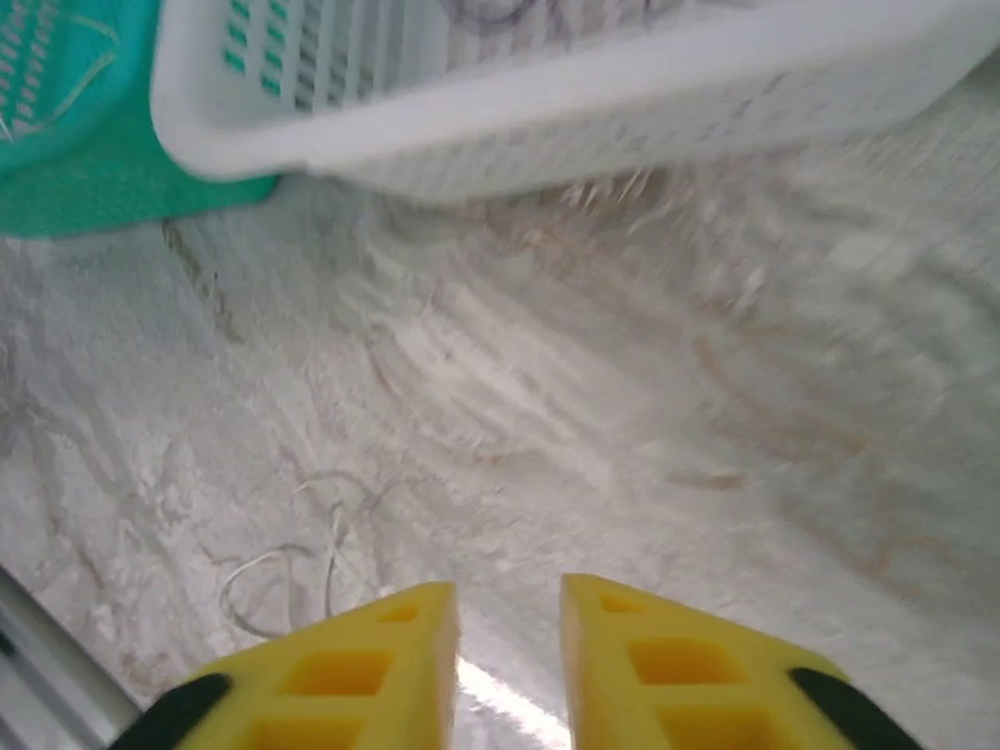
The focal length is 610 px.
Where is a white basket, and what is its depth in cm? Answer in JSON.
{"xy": [422, 100], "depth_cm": 14.4}
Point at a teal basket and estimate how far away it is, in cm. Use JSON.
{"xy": [85, 164], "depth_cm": 21.6}
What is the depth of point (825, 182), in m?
0.21
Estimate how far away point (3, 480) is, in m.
0.34
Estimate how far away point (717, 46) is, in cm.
11.9
